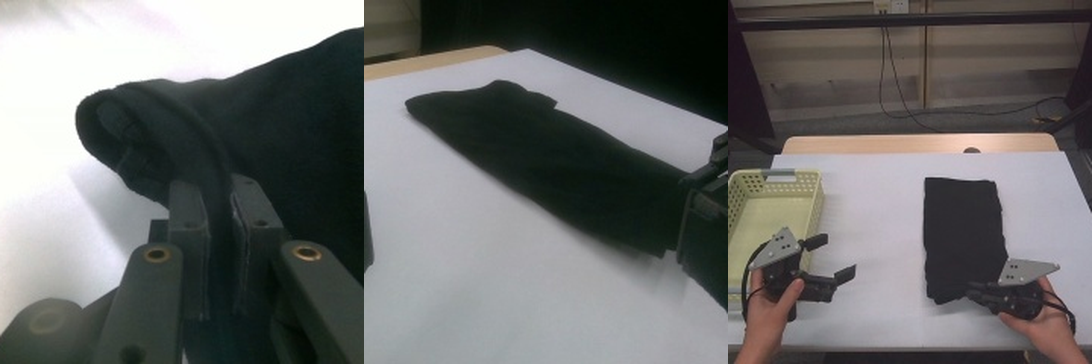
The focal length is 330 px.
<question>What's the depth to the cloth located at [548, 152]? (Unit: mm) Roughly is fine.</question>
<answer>372 mm.</answer>
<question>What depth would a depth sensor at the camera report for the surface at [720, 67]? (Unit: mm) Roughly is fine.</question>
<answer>761 mm.</answer>
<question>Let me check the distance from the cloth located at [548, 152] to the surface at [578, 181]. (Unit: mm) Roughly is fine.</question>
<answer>52 mm.</answer>
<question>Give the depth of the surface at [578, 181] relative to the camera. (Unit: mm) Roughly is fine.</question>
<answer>343 mm.</answer>
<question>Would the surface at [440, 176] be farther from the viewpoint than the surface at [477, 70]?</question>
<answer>No.</answer>
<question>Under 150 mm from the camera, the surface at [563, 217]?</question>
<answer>No.</answer>
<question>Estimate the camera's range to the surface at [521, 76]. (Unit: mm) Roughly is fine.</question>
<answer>561 mm.</answer>
